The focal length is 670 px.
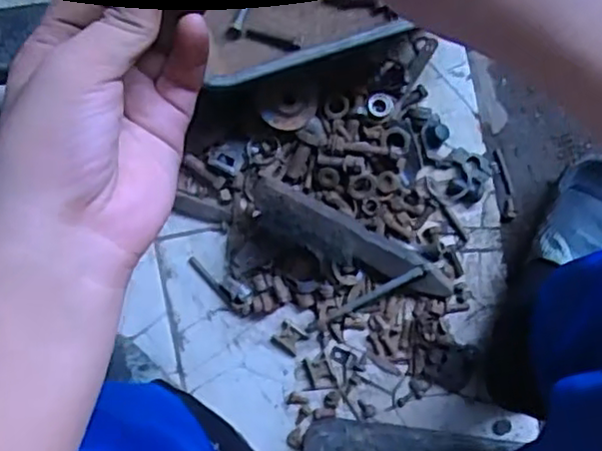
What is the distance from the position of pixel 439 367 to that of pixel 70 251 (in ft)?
1.88

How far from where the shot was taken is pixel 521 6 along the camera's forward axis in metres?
0.23

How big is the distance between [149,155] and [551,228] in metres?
0.51

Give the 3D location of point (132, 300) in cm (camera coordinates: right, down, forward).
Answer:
(-19.9, 8.9, 78.6)

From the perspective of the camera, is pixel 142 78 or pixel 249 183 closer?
pixel 142 78

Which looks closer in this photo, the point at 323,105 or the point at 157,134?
the point at 157,134

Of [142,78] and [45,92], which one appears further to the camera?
[142,78]

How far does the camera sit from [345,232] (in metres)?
0.73

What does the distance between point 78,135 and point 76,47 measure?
0.116 feet

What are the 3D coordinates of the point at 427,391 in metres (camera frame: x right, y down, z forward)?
(0.147, 0.192, 0.779)

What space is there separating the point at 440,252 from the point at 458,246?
0.02 metres

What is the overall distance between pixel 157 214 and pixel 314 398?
0.54 m

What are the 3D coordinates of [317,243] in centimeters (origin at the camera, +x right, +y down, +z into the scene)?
(1.8, 2.0, 71.5)

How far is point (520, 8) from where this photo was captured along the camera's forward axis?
235mm

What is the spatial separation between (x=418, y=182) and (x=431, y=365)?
209 mm

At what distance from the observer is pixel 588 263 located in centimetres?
57.2

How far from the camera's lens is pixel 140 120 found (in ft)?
1.02

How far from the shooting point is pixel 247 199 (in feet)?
2.54

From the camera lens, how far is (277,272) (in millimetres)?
767

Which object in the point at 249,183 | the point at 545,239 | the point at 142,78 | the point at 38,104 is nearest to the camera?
the point at 38,104

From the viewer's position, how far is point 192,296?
0.79 metres

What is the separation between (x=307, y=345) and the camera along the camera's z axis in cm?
78.0

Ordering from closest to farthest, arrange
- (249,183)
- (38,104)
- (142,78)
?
(38,104)
(142,78)
(249,183)
